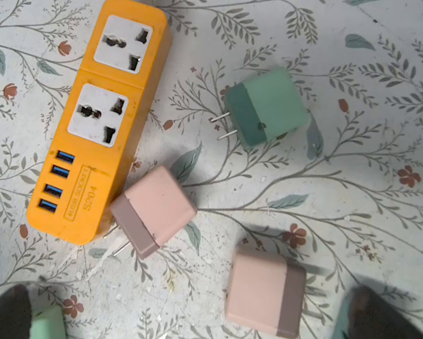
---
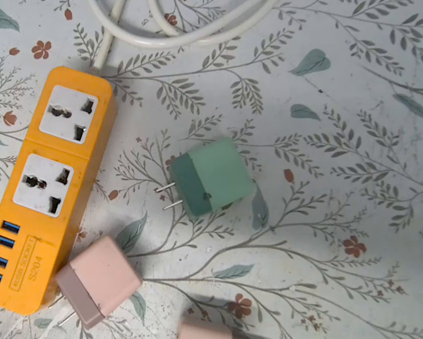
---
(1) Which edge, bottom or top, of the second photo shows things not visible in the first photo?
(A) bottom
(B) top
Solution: B
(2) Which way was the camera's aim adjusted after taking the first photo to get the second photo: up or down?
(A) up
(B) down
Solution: A
